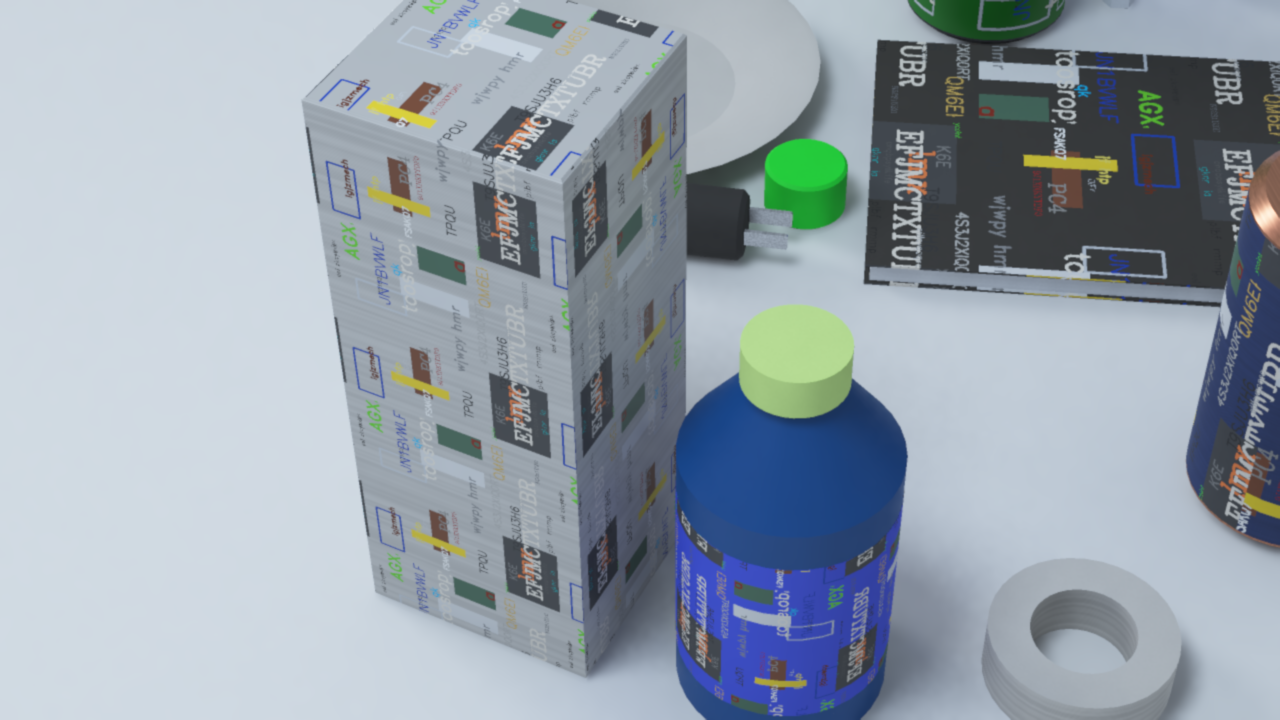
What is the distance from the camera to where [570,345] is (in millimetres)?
563

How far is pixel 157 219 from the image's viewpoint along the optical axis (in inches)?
32.20

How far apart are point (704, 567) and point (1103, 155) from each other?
0.995 ft

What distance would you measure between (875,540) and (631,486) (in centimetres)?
8.5

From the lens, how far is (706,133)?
84.0 centimetres

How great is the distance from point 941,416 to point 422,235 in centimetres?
24.3

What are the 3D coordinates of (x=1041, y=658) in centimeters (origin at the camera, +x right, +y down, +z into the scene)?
(11.8, 8.8, 64.0)

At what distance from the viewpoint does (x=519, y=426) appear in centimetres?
59.5

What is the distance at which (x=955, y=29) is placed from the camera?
2.906ft

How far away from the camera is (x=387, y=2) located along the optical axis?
918 millimetres

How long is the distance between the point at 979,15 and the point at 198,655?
1.356ft

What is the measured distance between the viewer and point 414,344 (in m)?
0.593

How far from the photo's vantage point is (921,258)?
2.567 feet

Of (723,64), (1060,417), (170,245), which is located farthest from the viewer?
(723,64)

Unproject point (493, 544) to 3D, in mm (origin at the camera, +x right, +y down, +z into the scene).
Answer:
(-43, 54, 637)

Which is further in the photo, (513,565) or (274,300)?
(274,300)

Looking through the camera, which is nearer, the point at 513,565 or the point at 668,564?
the point at 513,565
